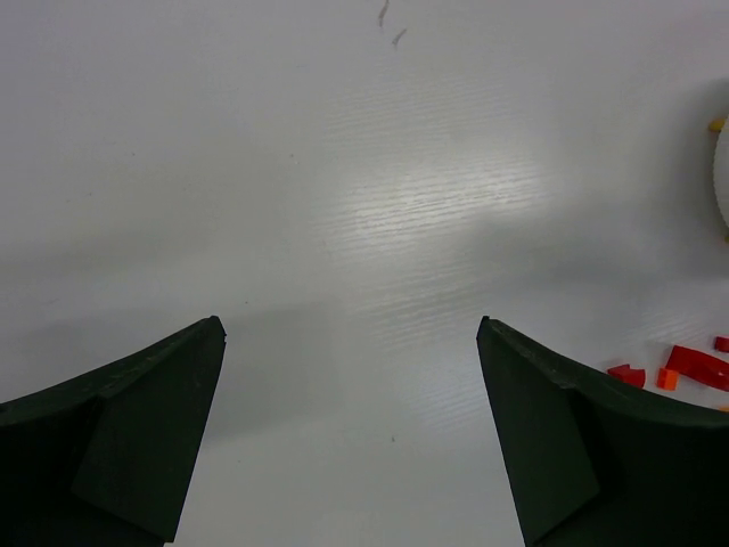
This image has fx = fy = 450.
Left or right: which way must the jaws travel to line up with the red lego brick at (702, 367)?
right
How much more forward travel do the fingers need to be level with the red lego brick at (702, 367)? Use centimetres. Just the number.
7.6
